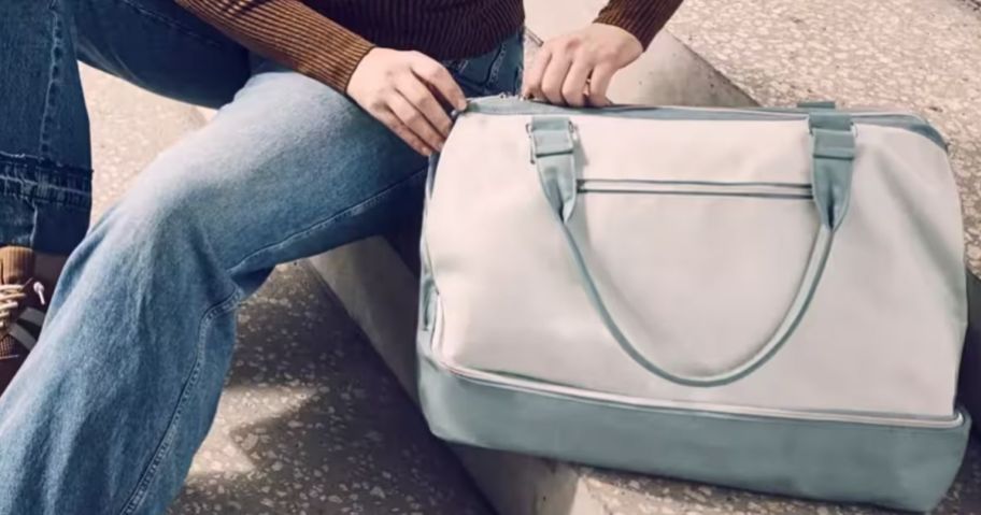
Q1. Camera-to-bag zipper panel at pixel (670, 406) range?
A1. Approximately 1.73 metres

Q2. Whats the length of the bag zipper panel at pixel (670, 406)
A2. Approximately 0.45 metres

